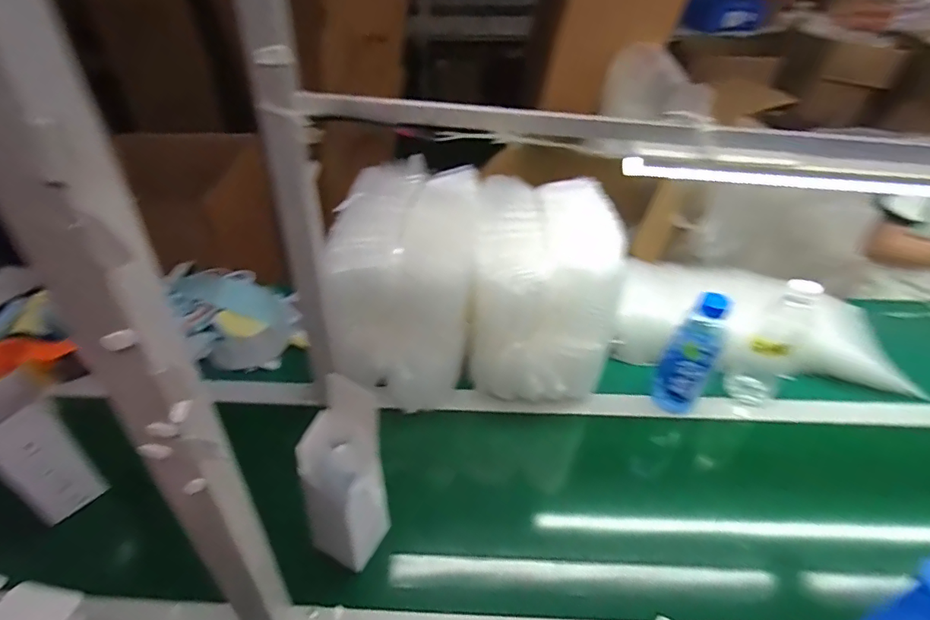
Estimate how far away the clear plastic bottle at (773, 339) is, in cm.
79.7
